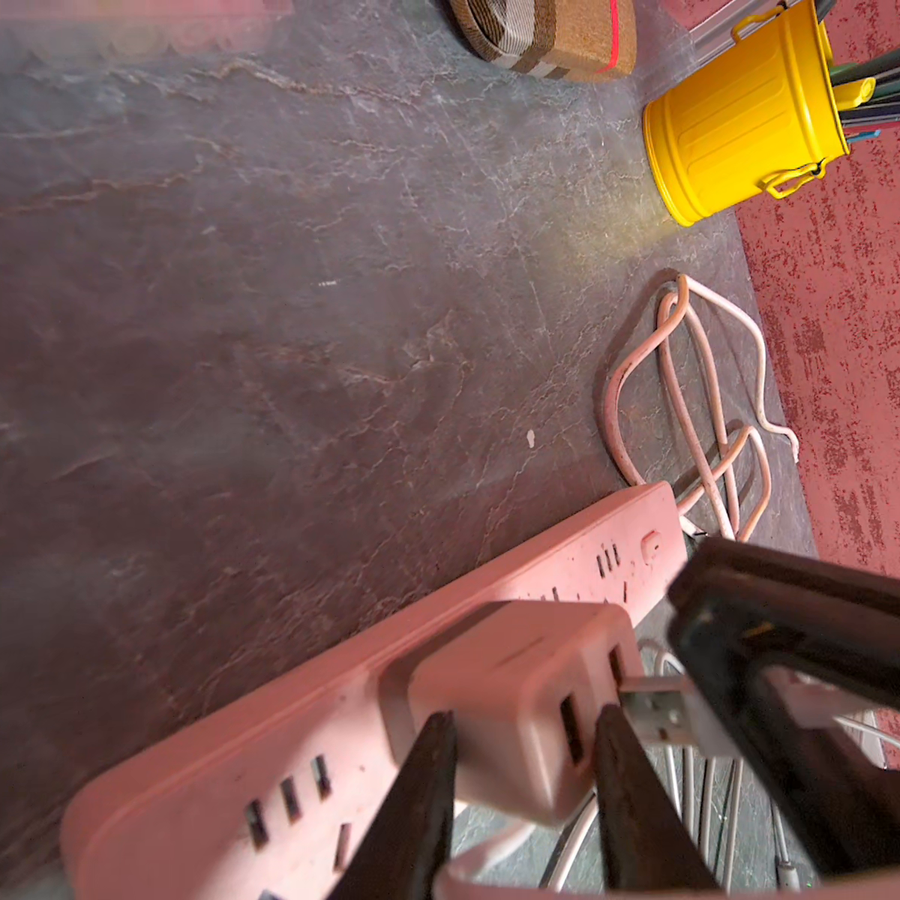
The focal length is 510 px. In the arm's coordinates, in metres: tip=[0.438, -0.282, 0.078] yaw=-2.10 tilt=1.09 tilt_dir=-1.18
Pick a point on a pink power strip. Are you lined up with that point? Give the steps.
Pink power strip: at (238, 814)
Going straight down, the gripper lands at: (525, 732)
Offset right in the picture ≈ -0.035 m
Offset up in the picture ≈ -0.012 m
Picture right, in the arm's axes = (cos(yaw), sin(yaw)) = (cos(-2.10), sin(-2.10)) = (-0.505, -0.863)
Picture up, in the arm's axes = (-sin(yaw), cos(yaw)) = (0.863, -0.505)
Move = offset right * picture right + offset up * picture up = -0.035 * (-0.505, -0.863) + (-0.012) * (0.863, -0.505) = (0.007, 0.036) m
New position = tip + move = (0.438, -0.282) + (0.007, 0.036) = (0.445, -0.246) m
Length of the move = sqrt(0.007^2 + 0.036^2) = 0.037 m
Lined up (within 0.02 m)? 0.037 >= 0.02, so no
